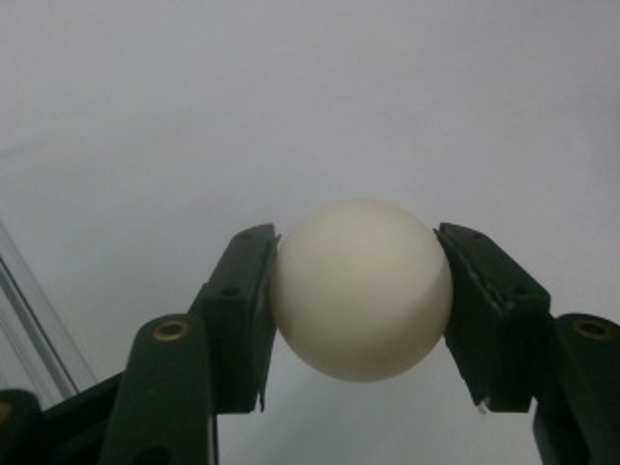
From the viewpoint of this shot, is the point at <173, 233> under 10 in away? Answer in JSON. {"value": true}
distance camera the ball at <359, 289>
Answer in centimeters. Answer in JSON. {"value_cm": 7}
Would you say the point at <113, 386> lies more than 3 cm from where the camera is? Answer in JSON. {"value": true}
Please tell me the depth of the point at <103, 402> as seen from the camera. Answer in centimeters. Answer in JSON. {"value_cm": 7}
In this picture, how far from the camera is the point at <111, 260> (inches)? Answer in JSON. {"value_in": 8}
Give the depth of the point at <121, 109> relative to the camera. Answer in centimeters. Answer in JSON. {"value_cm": 24}
